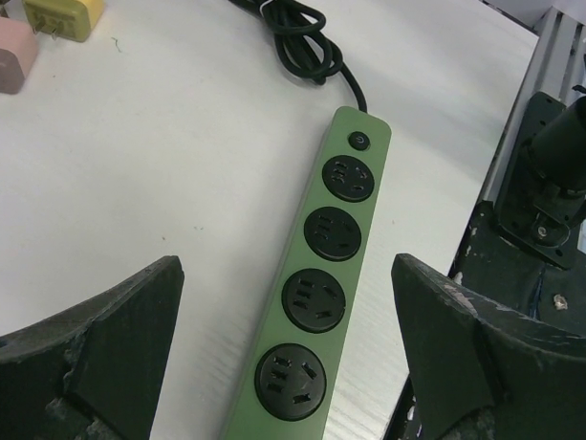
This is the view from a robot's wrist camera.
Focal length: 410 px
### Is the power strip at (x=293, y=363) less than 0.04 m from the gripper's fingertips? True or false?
false

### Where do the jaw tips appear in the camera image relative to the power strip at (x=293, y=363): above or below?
above

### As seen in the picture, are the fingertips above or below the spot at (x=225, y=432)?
above

